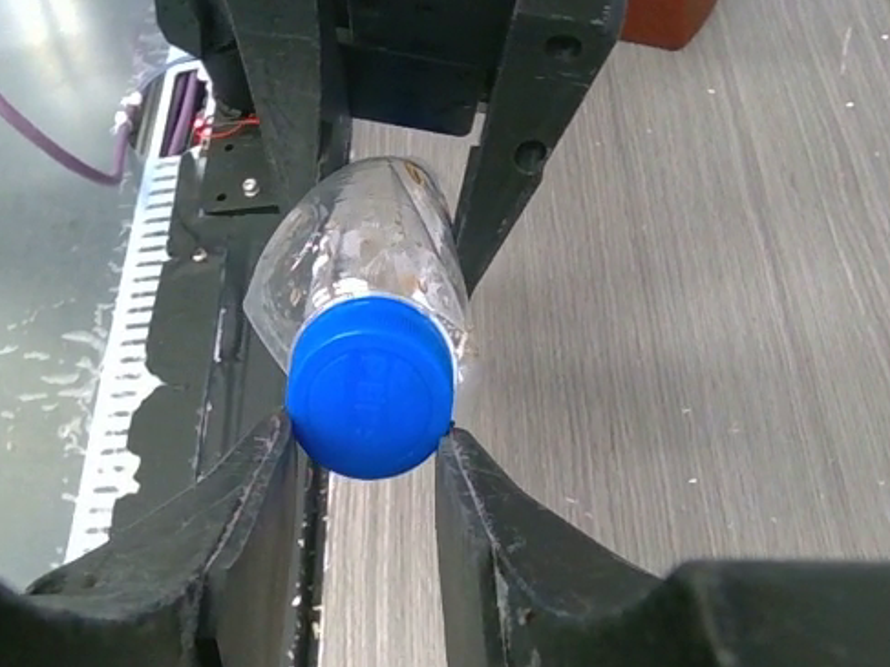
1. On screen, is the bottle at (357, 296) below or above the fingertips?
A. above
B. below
A
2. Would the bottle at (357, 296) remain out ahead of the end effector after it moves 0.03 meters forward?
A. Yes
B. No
B
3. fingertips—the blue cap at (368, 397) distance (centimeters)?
1.2 centimeters.
